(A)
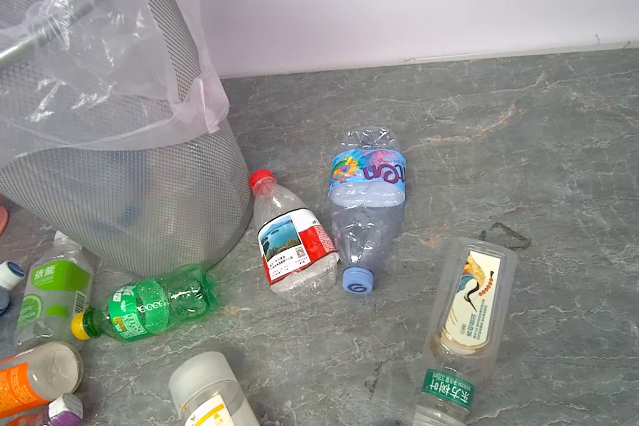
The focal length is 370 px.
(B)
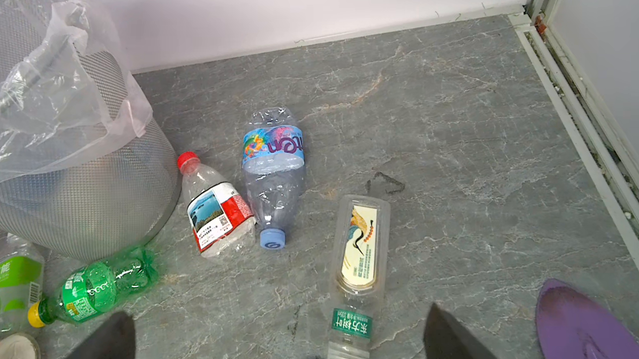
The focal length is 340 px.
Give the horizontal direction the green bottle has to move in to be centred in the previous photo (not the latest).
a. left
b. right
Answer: b
